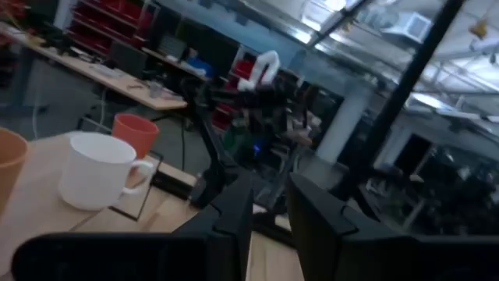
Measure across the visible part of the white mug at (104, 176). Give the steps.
Real size: about 11.1 cm
Edges: (96, 210), (115, 137)
Apparent size = sqrt((115 - 96)^2 + (210 - 137)^2) = 75 px
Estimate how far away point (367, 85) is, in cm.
442.4
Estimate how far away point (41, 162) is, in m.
0.41
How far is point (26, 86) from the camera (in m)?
2.55
